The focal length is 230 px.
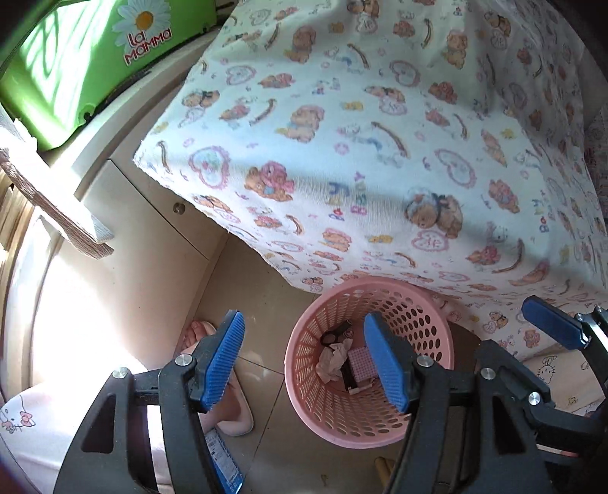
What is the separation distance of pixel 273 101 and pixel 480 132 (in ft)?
0.62

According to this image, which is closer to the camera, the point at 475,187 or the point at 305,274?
the point at 475,187

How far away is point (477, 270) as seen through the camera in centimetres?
13.9

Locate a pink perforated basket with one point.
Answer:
(304, 384)

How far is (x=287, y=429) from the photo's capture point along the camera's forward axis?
415 mm

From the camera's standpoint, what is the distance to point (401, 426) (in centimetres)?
24.4

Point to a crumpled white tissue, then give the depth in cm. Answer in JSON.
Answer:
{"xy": [334, 358], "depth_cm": 45.7}

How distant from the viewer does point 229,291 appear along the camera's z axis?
0.54m

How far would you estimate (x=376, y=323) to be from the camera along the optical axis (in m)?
0.10

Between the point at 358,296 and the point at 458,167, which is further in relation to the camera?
the point at 358,296

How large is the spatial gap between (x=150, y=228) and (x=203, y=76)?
0.752ft

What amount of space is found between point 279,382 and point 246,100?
508 millimetres

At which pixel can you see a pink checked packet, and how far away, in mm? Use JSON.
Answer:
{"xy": [360, 366], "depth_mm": 440}

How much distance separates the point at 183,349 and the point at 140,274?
246 mm

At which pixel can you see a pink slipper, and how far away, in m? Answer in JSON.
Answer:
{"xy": [242, 419], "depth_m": 0.403}

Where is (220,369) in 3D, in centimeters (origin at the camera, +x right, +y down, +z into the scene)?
(-3.1, 4.3, 7.6)

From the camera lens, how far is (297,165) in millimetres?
128

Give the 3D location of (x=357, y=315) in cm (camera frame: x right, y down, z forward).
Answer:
(11.4, 12.8, 46.0)

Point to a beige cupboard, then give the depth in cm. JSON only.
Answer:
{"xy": [152, 266], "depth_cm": 32.6}

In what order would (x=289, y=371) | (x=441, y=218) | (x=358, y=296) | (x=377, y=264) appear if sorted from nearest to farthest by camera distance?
(x=441, y=218)
(x=377, y=264)
(x=289, y=371)
(x=358, y=296)

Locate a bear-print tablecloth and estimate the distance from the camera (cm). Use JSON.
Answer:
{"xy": [380, 151], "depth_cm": 13.2}

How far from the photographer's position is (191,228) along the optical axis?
0.41 metres

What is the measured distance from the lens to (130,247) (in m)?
0.27
